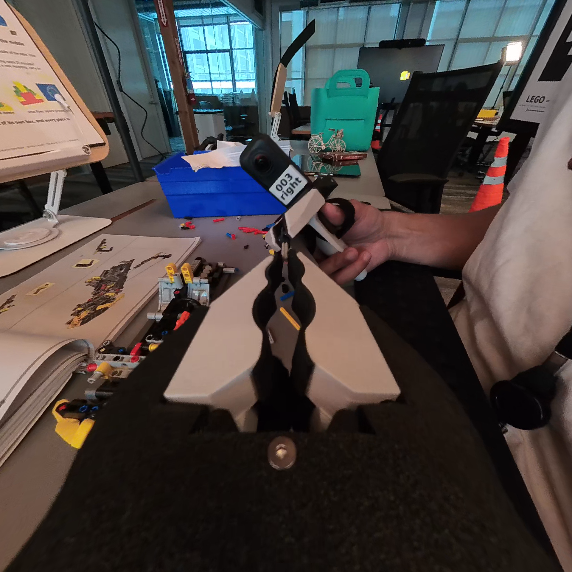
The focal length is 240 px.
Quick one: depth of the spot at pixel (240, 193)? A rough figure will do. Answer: roughly 0.50 meters
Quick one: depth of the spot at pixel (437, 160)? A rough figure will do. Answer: roughly 1.01 meters
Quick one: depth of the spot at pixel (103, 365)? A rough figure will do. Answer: roughly 0.20 meters
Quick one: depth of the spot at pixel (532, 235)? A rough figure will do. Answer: roughly 0.19 meters
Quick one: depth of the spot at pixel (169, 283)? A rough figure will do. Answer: roughly 0.26 meters
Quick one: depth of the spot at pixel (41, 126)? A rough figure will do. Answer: roughly 0.37 meters
